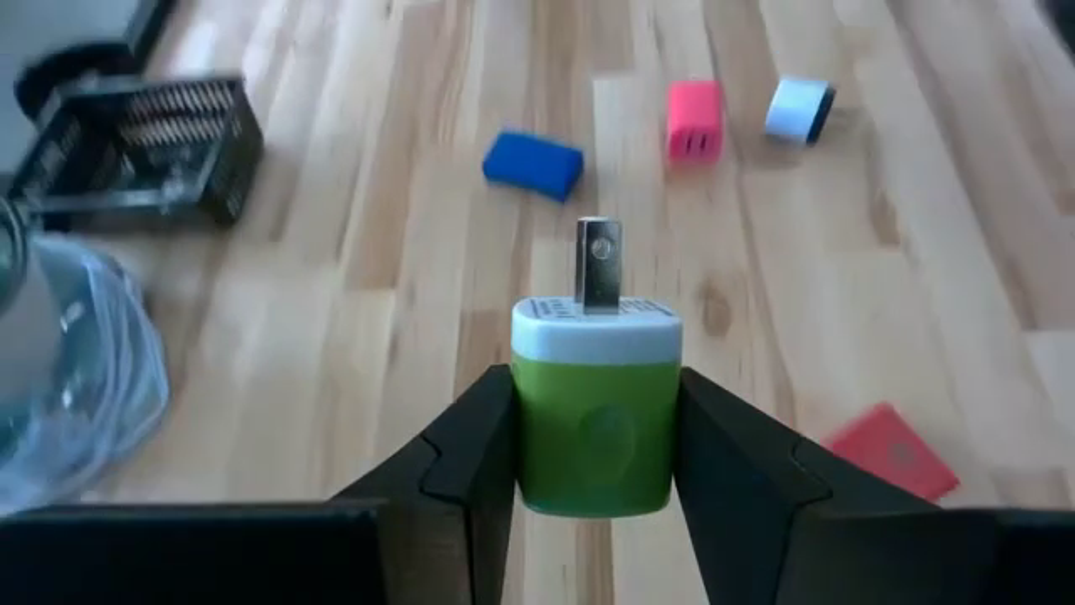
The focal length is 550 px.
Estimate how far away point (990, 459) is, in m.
0.261
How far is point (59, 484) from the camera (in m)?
0.308
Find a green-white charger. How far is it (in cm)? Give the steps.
Pixel: (595, 341)
Opposite edges: (597, 219), (597, 516)
Size in pixels = 516 − 219 = 297 px
Actual size ≈ 4.9 cm
Depth = focal length × actual size / size in pixels = 550 × 4.9 / 297 = 9.1 cm
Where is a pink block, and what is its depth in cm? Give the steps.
Pixel: (692, 143)
Opposite edges: (694, 81), (694, 160)
Size in pixels = 160 − 81 = 79 px
Actual size ≈ 4.9 cm
Depth = focal length × actual size / size in pixels = 550 × 4.9 / 79 = 34.1 cm
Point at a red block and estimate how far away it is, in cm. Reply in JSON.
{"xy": [879, 444], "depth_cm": 24.6}
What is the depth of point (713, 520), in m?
0.081
